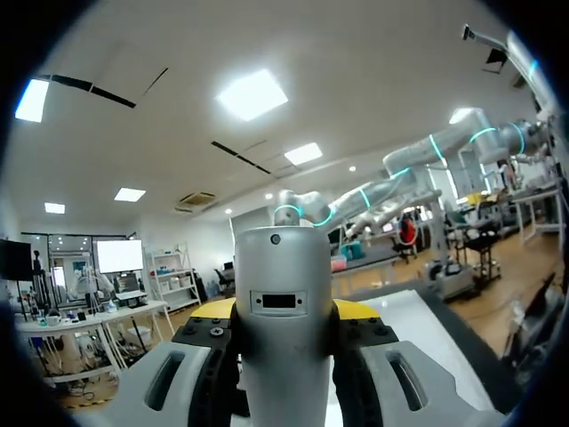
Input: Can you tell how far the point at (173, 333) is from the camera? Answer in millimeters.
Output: 1437 millimeters
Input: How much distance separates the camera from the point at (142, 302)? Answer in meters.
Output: 1.435 meters
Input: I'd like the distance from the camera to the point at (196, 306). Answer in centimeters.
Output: 407.0 centimeters
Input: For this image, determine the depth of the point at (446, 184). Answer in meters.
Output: 3.580 meters
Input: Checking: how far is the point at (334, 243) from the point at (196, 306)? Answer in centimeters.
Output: 399.2 centimeters
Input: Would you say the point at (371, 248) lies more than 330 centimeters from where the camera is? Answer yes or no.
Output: no
